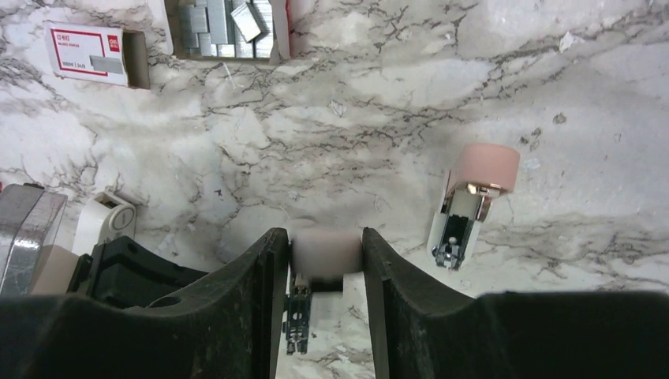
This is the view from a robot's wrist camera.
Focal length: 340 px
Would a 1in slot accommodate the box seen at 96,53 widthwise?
no

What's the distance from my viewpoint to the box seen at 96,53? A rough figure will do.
about 9in

